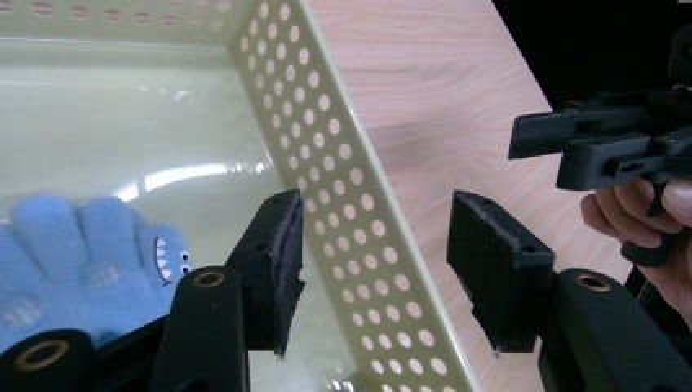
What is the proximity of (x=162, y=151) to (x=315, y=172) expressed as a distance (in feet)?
0.295

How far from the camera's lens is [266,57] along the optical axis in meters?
0.222

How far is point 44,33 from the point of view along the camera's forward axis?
7.31 inches

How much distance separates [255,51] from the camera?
0.229 meters

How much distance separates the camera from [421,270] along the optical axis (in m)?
0.173

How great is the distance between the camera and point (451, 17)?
486 millimetres

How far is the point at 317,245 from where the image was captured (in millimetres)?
226

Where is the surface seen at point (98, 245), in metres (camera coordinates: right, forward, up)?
(-0.111, 0.158, -0.023)

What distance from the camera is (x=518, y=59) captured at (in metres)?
0.570

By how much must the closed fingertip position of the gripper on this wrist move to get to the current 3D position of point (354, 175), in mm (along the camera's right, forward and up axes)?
(-5, 77, 17)

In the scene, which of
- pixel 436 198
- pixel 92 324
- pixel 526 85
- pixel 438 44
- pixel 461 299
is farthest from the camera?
pixel 526 85

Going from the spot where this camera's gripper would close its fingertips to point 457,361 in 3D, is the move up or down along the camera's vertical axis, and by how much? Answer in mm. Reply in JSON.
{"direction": "down", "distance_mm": 73}

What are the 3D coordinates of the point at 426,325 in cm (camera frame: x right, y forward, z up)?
(4.1, 17.6, -6.5)

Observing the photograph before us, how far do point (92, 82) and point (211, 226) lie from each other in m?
0.103

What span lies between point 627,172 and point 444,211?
0.174 meters

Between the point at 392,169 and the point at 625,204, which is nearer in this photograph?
the point at 625,204

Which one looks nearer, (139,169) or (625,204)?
(139,169)

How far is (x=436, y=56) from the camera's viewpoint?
42.5 centimetres

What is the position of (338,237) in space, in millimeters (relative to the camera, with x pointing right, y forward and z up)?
(-3, 210, -25)

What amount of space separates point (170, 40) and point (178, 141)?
0.226 feet

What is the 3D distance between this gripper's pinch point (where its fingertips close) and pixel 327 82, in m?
0.104

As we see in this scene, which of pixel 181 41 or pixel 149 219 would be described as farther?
pixel 181 41

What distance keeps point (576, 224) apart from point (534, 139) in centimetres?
36.2

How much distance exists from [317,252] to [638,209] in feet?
0.658

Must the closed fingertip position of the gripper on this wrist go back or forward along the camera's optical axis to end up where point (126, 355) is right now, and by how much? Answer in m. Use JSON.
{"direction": "back", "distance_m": 0.056}

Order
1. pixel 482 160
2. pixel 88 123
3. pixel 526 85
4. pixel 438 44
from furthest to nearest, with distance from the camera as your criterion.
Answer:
1. pixel 526 85
2. pixel 438 44
3. pixel 482 160
4. pixel 88 123

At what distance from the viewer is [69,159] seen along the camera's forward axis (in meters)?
0.178
